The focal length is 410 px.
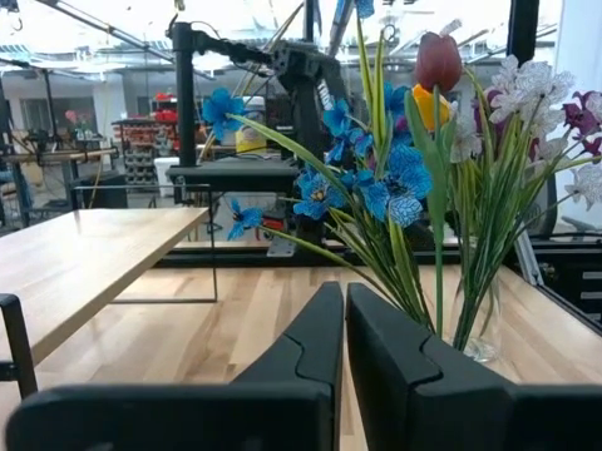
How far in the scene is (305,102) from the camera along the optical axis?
2.280ft

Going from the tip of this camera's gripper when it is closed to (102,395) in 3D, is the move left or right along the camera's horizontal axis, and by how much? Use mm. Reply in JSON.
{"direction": "left", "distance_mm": 29}

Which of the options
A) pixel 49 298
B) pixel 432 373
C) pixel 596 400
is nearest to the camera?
pixel 596 400

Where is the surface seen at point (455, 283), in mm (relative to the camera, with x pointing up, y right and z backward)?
(-96, 256, -665)

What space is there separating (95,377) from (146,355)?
0.059m

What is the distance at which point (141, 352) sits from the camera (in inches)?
19.24

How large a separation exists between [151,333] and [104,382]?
103 millimetres

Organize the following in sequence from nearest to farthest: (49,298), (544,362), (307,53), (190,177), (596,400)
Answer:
(596,400) < (49,298) < (544,362) < (307,53) < (190,177)

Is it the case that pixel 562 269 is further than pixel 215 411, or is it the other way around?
pixel 562 269

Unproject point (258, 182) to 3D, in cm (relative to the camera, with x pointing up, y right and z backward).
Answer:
(10.3, -10.0, -97.1)

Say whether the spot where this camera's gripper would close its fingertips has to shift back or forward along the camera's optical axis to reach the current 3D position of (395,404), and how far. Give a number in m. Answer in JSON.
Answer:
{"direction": "back", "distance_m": 0.046}

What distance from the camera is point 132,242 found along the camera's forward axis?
43.0cm

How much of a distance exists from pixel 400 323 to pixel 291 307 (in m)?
0.532

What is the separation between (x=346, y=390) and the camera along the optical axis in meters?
0.412

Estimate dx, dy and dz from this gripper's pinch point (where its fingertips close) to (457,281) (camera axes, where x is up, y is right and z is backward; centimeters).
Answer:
(-7.4, 25.1, -56.8)

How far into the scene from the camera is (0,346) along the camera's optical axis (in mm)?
227

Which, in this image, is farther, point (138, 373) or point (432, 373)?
point (138, 373)

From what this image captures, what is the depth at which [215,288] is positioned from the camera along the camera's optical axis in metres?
0.645

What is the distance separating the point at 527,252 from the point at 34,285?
0.703 m

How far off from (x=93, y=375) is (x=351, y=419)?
11.28 inches

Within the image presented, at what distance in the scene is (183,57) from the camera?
37.59 inches

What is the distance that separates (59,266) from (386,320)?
371 mm

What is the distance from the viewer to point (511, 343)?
1.587 feet

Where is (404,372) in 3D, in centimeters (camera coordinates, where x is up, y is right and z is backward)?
(-2.2, 1.6, -6.1)

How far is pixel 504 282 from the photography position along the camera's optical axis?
0.669 meters

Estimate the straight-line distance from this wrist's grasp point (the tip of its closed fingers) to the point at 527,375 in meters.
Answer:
0.413

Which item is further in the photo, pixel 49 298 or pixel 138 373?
pixel 138 373
